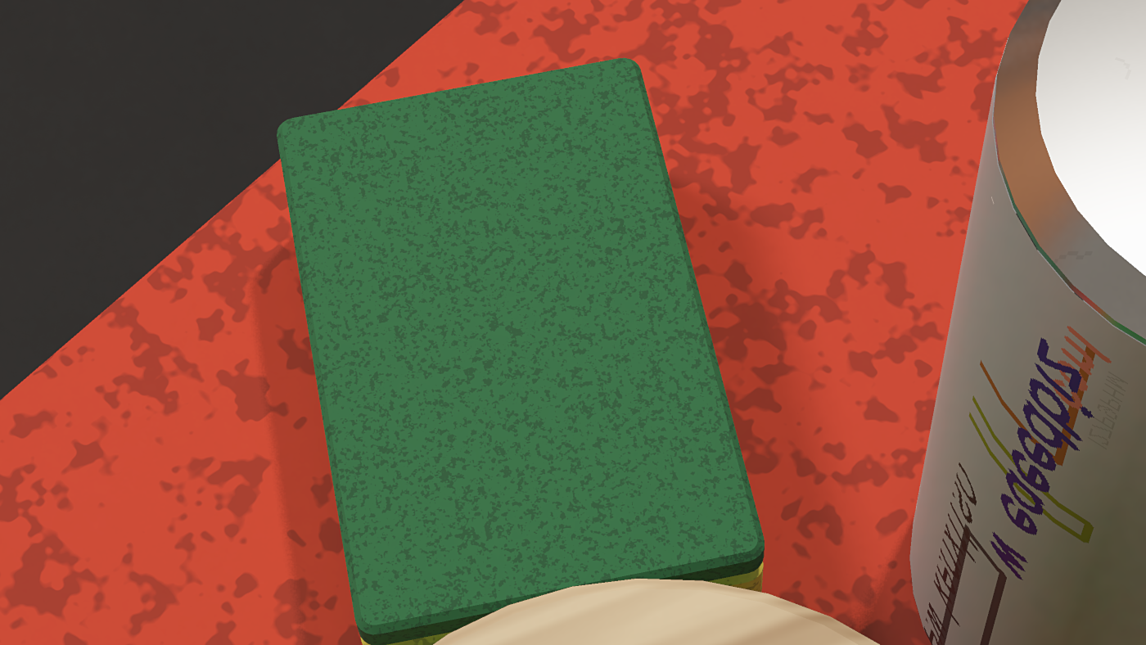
Is the spot at pixel (981,107) more remote from the camera than the spot at pixel (420,603)? (Y/N)
Y
which is nearer, the spot at pixel (824,444) or the spot at pixel (1091,320)
The spot at pixel (1091,320) is closer.
What is the distance between the sponge at (511,351) and the spot at pixel (420,603), measured point to point (centimeters)?
Roughly 4.2 cm in a straight line.
does the spot at pixel (622,570) sit closer to the lens than the spot at pixel (1004,434) does
(Y/N)
N
Estimate the camera's range to the sponge at (511,351). In centimeters, please.
Roughly 34.9 cm from the viewpoint.
